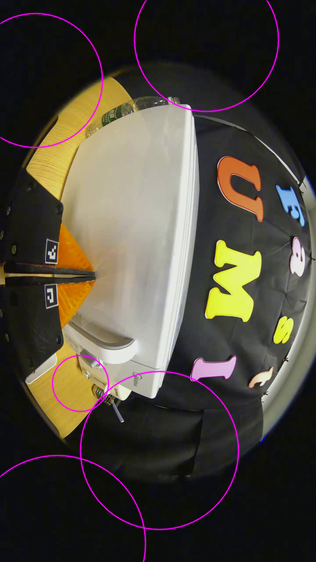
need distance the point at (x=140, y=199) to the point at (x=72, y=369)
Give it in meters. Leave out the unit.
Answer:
0.405
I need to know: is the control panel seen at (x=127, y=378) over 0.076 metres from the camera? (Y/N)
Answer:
Y.
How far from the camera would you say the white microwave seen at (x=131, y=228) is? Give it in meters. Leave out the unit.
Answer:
0.108
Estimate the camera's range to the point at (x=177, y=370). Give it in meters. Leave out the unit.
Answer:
0.599
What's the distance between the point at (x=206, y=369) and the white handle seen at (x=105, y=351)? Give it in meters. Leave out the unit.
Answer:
0.708
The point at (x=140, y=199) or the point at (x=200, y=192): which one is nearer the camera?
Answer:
point at (x=140, y=199)
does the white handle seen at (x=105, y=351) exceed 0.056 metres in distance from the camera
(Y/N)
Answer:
Y.
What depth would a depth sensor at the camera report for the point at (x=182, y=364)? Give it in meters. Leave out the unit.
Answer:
0.596
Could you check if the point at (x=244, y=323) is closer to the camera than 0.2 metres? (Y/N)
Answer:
N.
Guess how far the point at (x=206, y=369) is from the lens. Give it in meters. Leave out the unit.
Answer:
0.579
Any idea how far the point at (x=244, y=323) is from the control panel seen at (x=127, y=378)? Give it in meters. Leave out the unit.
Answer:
0.672
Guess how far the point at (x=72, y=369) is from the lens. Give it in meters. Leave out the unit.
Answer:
0.245
